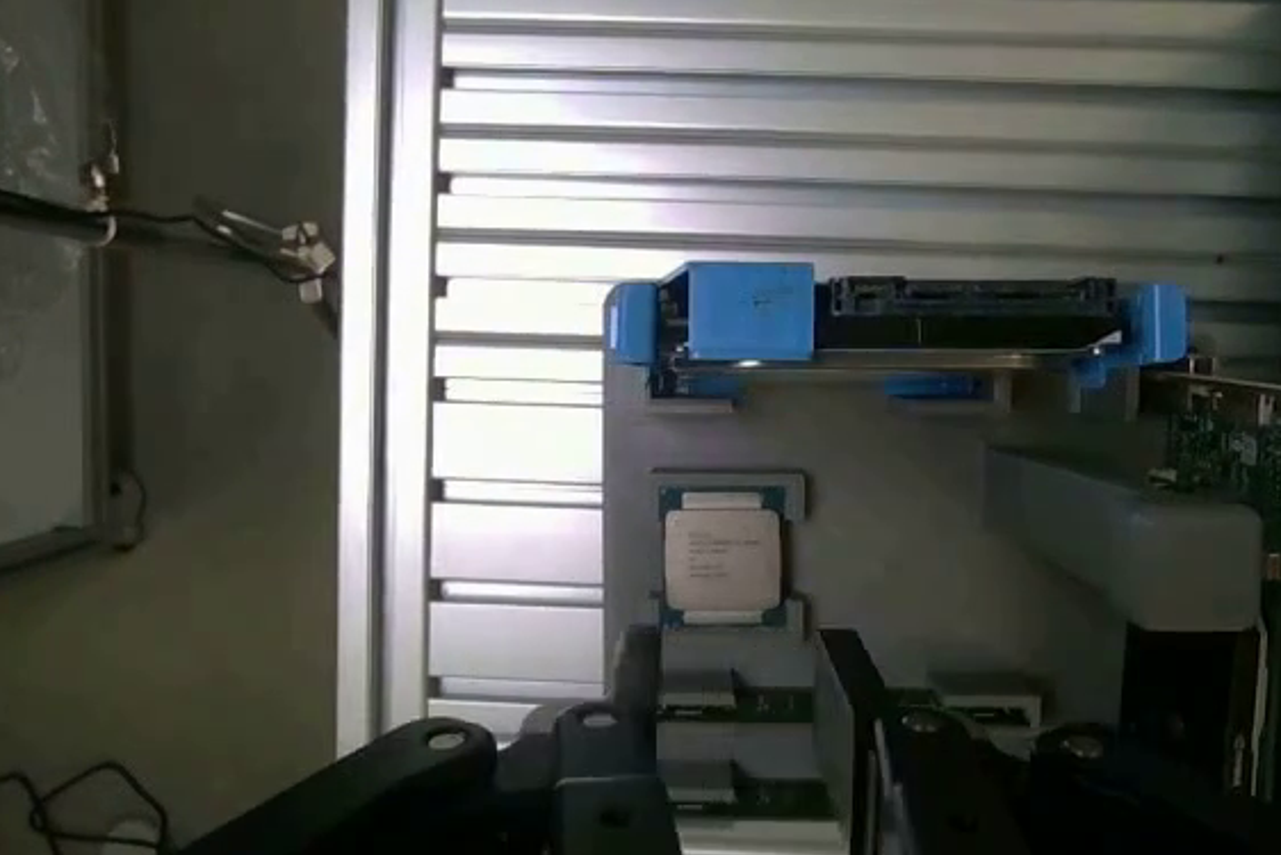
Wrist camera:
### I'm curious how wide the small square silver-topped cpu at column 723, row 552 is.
4.2 cm

